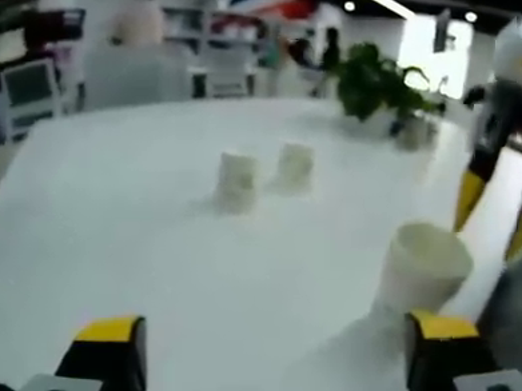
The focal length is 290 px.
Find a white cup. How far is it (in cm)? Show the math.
Position in the image: (236, 172)
Edges: (218, 182), (256, 182)
Size in pixels = 256 - 218 = 38 px
Physical size: about 5.5 cm
Depth = focal length * physical size / size in pixels = 290 * 5.5 / 38 = 42.0 cm
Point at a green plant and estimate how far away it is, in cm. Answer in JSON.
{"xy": [370, 86], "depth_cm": 78.5}
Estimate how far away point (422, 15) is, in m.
4.179
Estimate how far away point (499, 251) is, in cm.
37.0
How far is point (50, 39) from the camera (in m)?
1.774
